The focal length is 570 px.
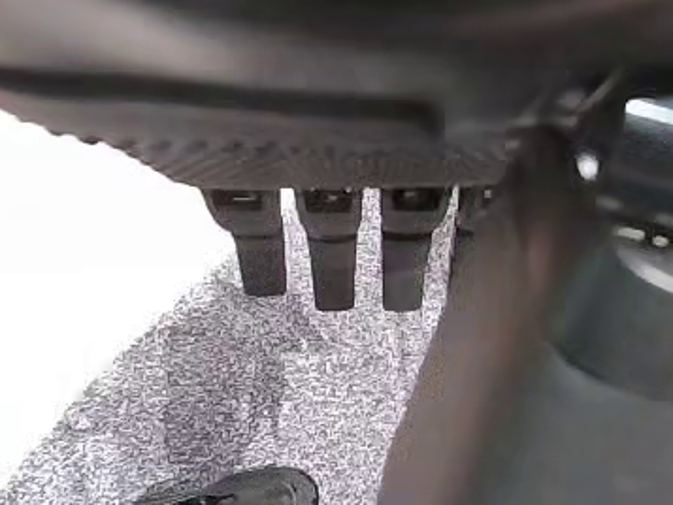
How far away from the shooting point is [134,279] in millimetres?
591

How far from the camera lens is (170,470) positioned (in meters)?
0.540

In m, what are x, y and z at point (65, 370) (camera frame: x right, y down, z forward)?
(-0.264, 0.116, 0.552)

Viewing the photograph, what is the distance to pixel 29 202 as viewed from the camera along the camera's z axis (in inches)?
23.46

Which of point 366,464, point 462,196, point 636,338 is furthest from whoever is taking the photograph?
point 366,464

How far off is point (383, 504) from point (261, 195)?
7.7cm

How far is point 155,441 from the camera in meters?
0.546

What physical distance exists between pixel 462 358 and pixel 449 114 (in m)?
0.027

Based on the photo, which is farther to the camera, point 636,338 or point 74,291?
point 74,291

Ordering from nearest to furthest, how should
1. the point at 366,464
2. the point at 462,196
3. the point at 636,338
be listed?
the point at 636,338 → the point at 462,196 → the point at 366,464

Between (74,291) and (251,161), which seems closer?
(251,161)

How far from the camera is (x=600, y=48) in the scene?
52 mm

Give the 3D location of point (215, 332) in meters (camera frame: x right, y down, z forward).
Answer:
(-0.125, 0.084, 0.590)

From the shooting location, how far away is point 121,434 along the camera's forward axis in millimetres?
543

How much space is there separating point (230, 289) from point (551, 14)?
57.5cm

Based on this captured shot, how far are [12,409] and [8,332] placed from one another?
74mm

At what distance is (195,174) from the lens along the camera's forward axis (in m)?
0.089

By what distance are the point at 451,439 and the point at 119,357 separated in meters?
0.556

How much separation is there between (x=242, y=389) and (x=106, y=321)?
151mm

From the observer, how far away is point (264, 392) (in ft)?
1.904

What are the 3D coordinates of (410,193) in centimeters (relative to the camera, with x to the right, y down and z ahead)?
(1.7, -1.3, 13.1)

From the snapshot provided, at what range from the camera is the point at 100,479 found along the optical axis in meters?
0.527

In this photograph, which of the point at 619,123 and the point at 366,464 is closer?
the point at 619,123
